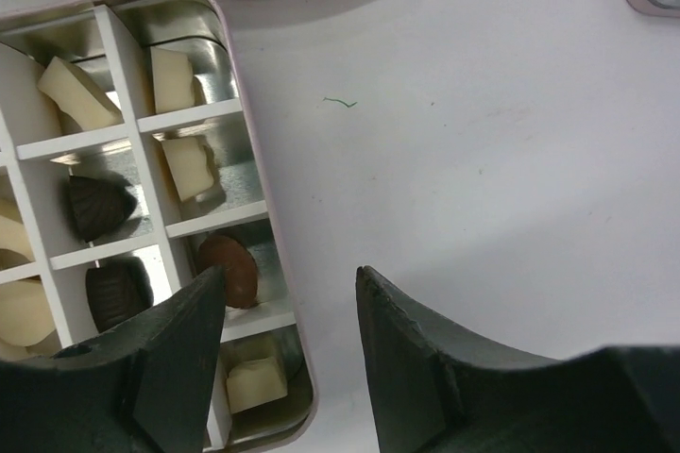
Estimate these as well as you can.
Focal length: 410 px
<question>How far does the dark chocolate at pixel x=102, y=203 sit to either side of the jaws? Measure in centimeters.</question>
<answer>Probably 8.2 cm to the left.</answer>
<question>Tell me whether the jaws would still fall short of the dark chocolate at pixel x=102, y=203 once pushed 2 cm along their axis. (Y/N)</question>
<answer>Y</answer>
